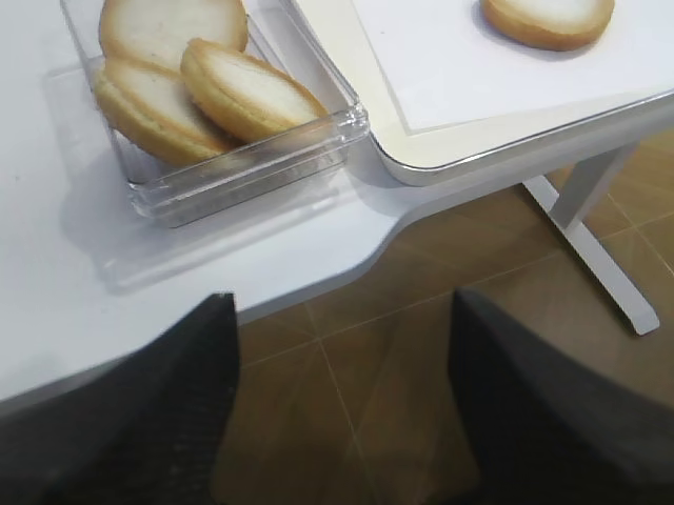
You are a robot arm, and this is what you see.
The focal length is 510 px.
camera-to-point at (454, 382) distance ... 11.9 cm
measured distance the table leg near (590, 247) to the point at (544, 285) ... 15.1 cm
measured depth of the table leg near (590, 247) ... 122.6 cm
